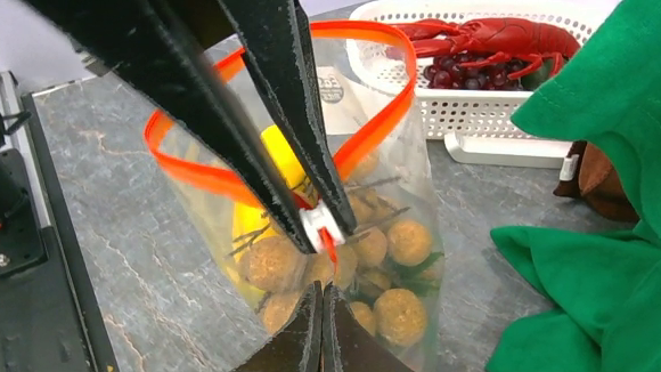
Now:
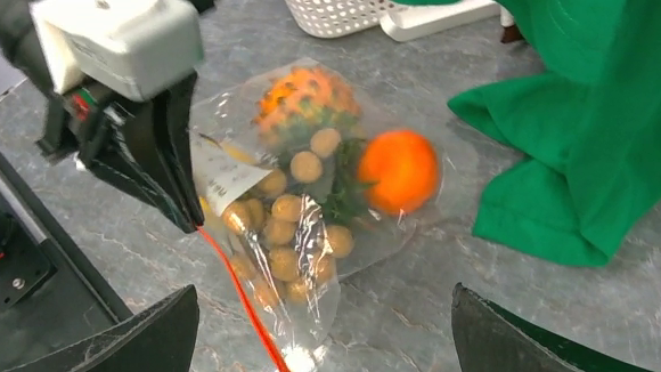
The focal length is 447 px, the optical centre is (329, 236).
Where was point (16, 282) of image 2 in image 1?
[0, 258]
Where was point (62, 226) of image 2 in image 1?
[71, 219]
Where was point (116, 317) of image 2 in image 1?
[87, 330]
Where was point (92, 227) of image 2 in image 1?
[101, 231]
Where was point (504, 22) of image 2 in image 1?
[562, 176]
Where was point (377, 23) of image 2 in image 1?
[441, 138]
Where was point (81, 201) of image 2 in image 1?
[100, 202]
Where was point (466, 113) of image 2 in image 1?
[506, 247]
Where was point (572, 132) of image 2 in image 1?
[609, 300]
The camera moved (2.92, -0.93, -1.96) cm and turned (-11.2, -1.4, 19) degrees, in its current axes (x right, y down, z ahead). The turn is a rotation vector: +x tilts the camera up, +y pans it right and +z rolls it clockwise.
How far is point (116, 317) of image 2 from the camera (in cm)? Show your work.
Match in image 1: (87, 330)
Lens distortion: small
Corrected for the turn = (87, 330) rotated by (11.2, 1.4, -19) degrees = (137, 310)
Disparity in x = 137 - 116 = 21 px
Pixels from centre = 137 - 329 = -192 px
Depth = (focal length * move right - pixels from centre * move ahead) / disparity = (447 * 2.92 - (-192) * (-1.96)) / 21 = (1305.24 - 376.32) / 21 = 928.92 / 21 = 44.2 cm
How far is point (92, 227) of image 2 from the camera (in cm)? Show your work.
Match in image 1: (101, 231)
Lens distortion: small
Corrected for the turn = (101, 231) rotated by (11.2, 1.4, -19) degrees = (110, 218)
Disparity in x = 110 - 92 = 18 px
Pixels from centre = 110 - 329 = -219 px
Depth = (focal length * move right - pixels from centre * move ahead) / disparity = (447 * 2.92 - (-219) * (-1.96)) / 18 = (1305.24 - 429.24) / 18 = 876 / 18 = 48.7 cm
